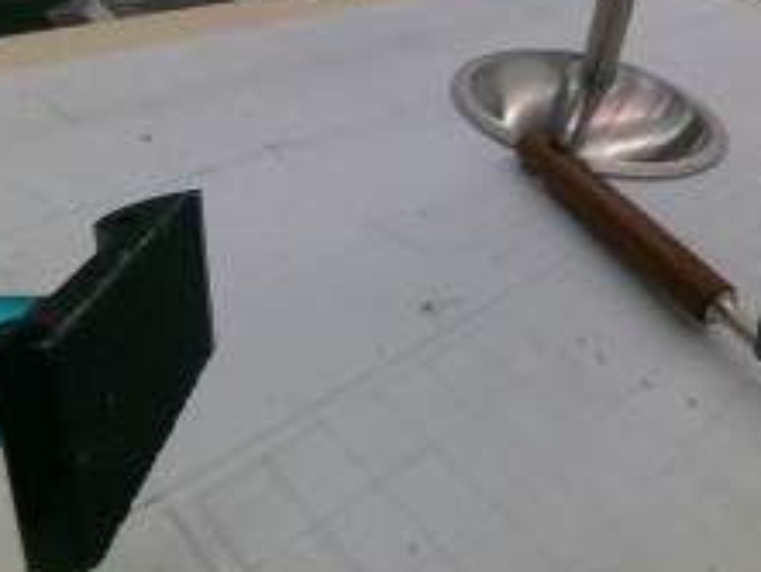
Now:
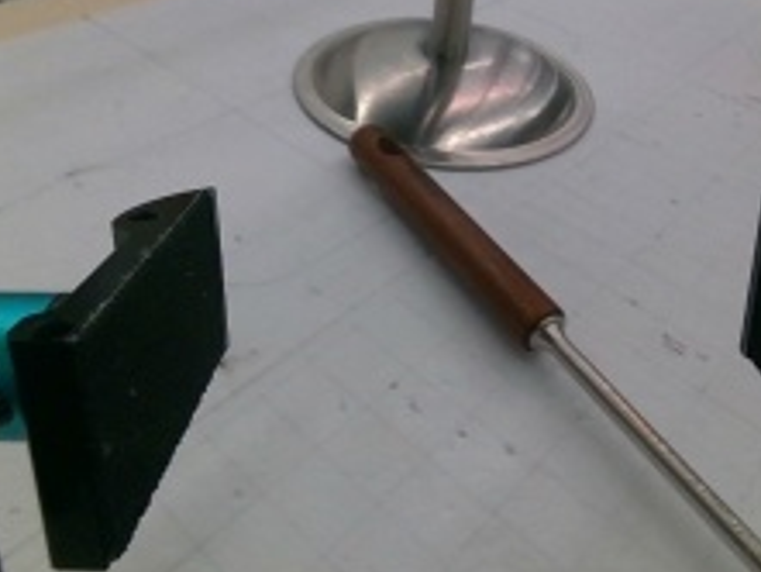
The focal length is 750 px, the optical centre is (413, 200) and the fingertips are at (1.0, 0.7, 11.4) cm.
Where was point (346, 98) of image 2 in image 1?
[497, 110]
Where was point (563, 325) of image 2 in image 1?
[735, 300]
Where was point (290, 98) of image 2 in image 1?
[451, 105]
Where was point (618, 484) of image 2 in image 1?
out of view
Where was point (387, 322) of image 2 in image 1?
[567, 290]
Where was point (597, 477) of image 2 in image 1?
out of view
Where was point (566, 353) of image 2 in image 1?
[741, 323]
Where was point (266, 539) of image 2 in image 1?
[489, 446]
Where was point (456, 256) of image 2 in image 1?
[626, 242]
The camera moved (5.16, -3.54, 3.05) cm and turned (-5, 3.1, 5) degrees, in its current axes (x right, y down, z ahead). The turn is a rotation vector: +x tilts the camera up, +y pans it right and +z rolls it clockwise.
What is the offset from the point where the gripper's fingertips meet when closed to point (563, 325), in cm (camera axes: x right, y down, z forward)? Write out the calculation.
Same point in image 1: (735, 300)
Lens distortion: small
Corrected for the turn = (735, 300) rotated by (5, -3.1, -5) degrees = (691, 207)
Disparity in x = 691 - 563 = 128 px
Pixels from centre = 691 - 413 = 278 px
Depth = (focal length × move right - pixels from centre × move ahead) / disparity = (750 × 5.16 - 278 × 3.05) / 128 = (3870 - 847.9) / 128 = 3022.1 / 128 = 23.6 cm
Right of the camera = (x - centre x) × depth / focal length = (563 - 413) × 23.6 / 750 = 4.7 cm
Down from the camera = (y - centre y) × depth / focal length = (325 - 200) × 23.6 / 750 = 3.9 cm
From the fingertips = (right, down, depth) - fingertips = (4.7, 3.9, 23.6) - (1.0, 0.7, 11.4) = (3.7, 3.2, 12.2) cm
Between the fingers? no
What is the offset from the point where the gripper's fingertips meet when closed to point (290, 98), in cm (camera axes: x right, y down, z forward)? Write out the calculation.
Same point in image 1: (451, 105)
Lens distortion: small
Corrected for the turn = (451, 105) rotated by (5, -3.1, -5) degrees = (399, 37)
Disparity in x = 399 - 290 = 109 px
Pixels from centre = 399 - 413 = -14 px
Depth = (focal length × move right - pixels from centre × move ahead) / disparity = (750 × 5.16 - (-14) × 3.05) / 109 = (3870 - (-42.7)) / 109 = 3912.7 / 109 = 35.9 cm
Right of the camera = (x - centre x) × depth / focal length = (290 - 413) × 35.9 / 750 = -5.9 cm
Down from the camera = (y - centre y) × depth / focal length = (98 - 200) × 35.9 / 750 = -4.9 cm
From the fingertips = (right, down, depth) - fingertips = (-5.9, -4.9, 35.9) - (1.0, 0.7, 11.4) = (-6.9, -5.6, 24.5) cm
Between the fingers? no
